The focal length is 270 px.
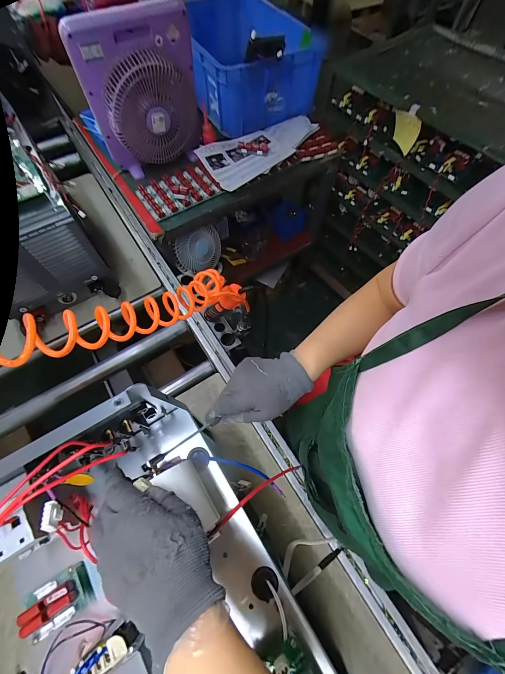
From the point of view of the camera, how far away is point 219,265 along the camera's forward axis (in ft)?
3.872

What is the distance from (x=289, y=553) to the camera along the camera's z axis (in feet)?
1.332

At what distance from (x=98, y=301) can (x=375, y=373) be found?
73.2 cm

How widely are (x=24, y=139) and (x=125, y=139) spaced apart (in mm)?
265

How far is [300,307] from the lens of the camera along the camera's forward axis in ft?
5.231

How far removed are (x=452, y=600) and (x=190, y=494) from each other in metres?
0.222

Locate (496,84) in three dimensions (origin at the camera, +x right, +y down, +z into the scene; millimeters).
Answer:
(797, -818, 940)

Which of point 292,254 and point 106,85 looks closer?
point 106,85

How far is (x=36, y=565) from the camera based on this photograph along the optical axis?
11.78 inches

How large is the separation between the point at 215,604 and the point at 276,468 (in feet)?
1.336

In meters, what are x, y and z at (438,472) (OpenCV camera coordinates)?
(0.121, 0.089, 0.173)

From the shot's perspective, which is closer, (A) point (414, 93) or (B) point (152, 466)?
(B) point (152, 466)

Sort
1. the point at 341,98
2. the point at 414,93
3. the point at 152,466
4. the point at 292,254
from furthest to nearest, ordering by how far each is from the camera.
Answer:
the point at 292,254 > the point at 341,98 > the point at 414,93 > the point at 152,466

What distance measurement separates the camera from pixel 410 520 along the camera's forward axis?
183 mm

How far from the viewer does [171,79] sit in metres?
0.746

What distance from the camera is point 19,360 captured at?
0.292 metres

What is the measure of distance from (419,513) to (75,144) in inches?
58.04

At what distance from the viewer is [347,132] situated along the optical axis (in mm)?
1031

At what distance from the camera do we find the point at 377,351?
0.774 feet

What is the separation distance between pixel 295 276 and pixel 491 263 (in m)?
1.372

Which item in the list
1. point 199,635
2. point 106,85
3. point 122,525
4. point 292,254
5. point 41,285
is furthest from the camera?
point 292,254

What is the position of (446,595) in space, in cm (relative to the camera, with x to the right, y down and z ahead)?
(11.9, 15.9, 16.0)
